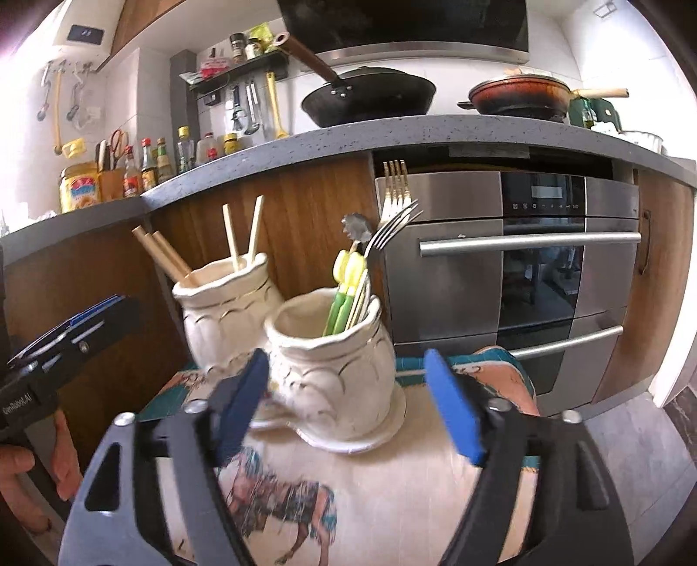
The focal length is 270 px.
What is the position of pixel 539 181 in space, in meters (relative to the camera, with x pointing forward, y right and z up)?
(0.333, 0.323, 0.173)

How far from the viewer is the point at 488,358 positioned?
267mm

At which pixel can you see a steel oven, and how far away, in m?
(523,270), 0.393 m

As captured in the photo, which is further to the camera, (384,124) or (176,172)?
(176,172)

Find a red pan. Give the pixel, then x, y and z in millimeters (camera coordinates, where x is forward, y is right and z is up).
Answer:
(519,94), at (421, 424, 467)

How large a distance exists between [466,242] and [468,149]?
225mm

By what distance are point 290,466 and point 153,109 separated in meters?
1.222

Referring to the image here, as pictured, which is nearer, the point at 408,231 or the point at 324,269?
the point at 408,231

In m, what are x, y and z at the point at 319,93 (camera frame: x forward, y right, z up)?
(0.501, -0.058, 0.442)

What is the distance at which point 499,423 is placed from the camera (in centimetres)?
6.3

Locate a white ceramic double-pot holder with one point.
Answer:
[331,370]

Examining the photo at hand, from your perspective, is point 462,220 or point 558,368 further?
point 558,368

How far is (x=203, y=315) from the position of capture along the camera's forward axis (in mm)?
174

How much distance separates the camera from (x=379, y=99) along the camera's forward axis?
0.495m

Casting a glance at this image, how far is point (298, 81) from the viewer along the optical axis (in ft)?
2.598

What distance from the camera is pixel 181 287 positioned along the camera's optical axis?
187 millimetres

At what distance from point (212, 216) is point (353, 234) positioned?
1.141ft

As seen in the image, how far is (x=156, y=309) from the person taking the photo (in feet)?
1.573

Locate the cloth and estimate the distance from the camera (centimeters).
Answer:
(392,488), 15.3 centimeters

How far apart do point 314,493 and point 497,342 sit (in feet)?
1.441

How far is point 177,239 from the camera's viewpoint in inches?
18.32
